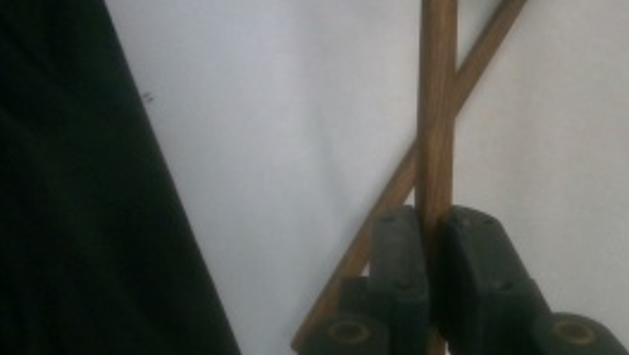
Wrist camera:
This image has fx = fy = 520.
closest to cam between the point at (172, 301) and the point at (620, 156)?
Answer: Closer: the point at (620, 156)
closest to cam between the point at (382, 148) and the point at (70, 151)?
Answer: Closer: the point at (382, 148)
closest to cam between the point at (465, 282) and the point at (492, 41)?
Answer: Closer: the point at (465, 282)
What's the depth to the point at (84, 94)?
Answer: The point at (84, 94) sits about 19.9 centimetres away.
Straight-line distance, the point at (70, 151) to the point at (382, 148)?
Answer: Best guess: 11.4 centimetres.
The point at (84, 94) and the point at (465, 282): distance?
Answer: Around 16.8 centimetres, point to point.
